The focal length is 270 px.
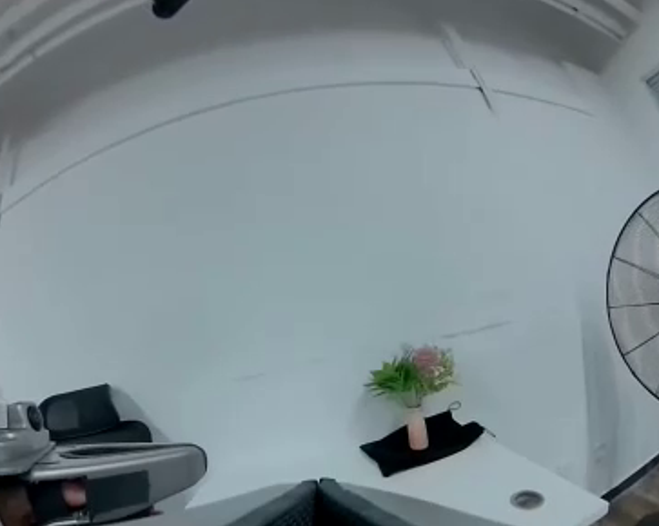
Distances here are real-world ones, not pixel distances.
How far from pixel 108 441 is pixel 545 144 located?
2.147 meters

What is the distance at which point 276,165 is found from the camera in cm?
99.0

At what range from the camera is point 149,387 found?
75.5cm

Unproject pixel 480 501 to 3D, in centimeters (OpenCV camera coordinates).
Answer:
(30.3, 43.0, 35.4)

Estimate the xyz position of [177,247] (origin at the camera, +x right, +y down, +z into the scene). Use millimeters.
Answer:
(-515, -75, 891)

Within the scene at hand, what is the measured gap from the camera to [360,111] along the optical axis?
1.081m

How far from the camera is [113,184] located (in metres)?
0.956

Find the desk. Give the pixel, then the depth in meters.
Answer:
(521, 483), 0.370 meters

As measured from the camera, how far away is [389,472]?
0.534 meters

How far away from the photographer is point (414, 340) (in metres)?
0.849

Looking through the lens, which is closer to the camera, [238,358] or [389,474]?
[389,474]

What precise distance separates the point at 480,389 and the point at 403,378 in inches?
14.14

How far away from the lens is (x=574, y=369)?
2.813 ft

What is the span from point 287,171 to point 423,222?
0.499 meters

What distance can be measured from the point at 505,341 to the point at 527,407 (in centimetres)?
27.6

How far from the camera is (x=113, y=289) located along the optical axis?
841 millimetres

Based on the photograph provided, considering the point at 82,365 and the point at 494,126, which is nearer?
the point at 82,365

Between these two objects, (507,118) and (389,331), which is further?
(507,118)
